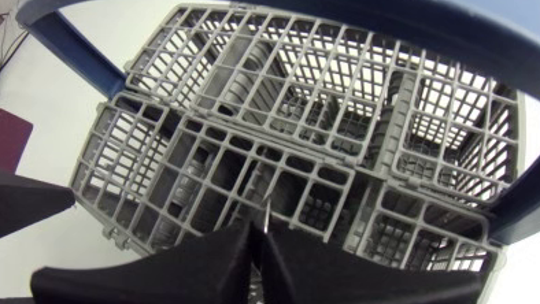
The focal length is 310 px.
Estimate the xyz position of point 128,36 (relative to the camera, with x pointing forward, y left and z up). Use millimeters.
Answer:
(406, 210, 172)

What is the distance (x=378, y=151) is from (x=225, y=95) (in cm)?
8.0

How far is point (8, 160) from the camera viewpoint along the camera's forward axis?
41.2 centimetres

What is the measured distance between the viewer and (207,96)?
154 millimetres

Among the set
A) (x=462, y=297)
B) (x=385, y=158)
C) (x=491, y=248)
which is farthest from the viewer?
(x=385, y=158)

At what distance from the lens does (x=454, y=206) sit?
9.9 cm

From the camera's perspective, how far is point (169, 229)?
0.458 ft

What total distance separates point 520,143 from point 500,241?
0.041 metres

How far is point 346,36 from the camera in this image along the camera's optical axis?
0.147 m

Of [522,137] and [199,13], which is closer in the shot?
[522,137]

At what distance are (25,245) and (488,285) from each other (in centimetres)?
49.7

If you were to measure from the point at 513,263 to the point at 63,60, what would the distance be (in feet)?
1.068

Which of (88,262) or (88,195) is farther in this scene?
(88,262)

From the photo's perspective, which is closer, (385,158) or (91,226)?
(385,158)

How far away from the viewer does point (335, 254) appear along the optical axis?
6.5cm

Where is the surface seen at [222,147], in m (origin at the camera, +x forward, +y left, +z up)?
(0.139, 0.021, 0.002)

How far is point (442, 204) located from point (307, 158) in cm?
5.6

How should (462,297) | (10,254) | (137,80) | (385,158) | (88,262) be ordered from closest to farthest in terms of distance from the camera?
(462,297), (385,158), (137,80), (88,262), (10,254)

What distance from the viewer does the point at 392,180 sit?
111 mm

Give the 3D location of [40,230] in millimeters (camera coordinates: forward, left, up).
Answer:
(325, 306, -108)

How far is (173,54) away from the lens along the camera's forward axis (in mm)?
177

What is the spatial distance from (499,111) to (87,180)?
222 mm

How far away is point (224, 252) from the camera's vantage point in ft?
0.218
